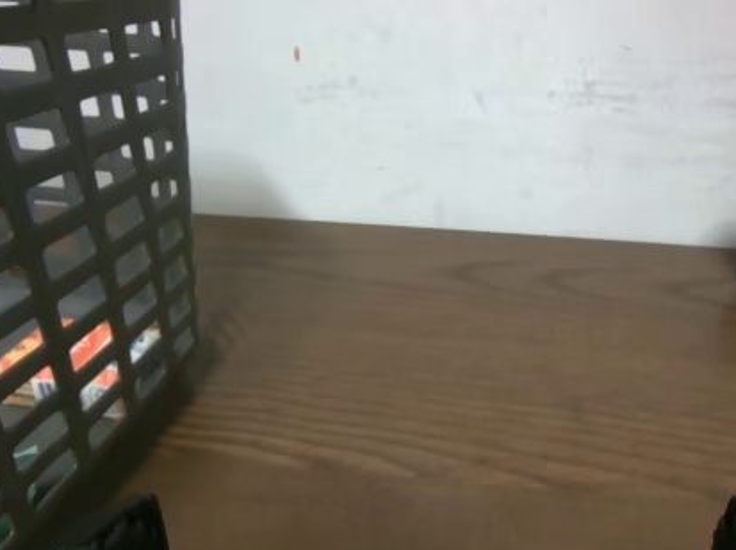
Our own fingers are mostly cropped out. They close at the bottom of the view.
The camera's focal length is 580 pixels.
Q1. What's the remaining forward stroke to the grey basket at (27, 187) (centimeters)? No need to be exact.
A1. 14 cm from the fingertips.

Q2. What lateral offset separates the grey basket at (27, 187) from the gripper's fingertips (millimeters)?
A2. About 150 mm to the left.

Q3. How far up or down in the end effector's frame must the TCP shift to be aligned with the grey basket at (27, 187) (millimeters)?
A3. You'd move 24 mm up.

